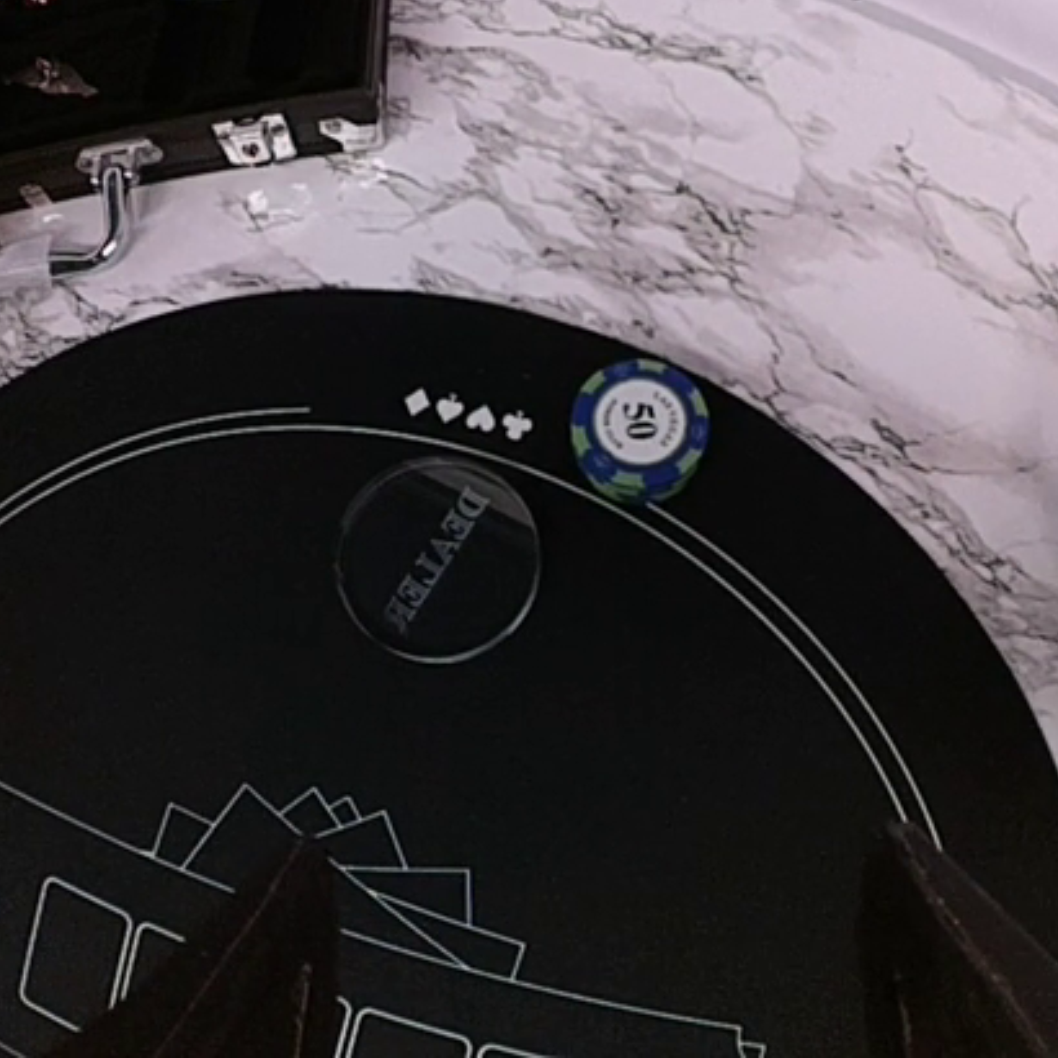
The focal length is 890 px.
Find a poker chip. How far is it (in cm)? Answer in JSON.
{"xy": [641, 427], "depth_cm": 25.8}
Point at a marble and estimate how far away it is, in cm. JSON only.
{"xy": [685, 156], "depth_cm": 32.1}
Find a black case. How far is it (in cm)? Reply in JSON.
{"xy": [192, 76], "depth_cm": 30.5}
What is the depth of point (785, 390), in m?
0.29
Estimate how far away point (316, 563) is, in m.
0.26
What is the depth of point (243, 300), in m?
0.29
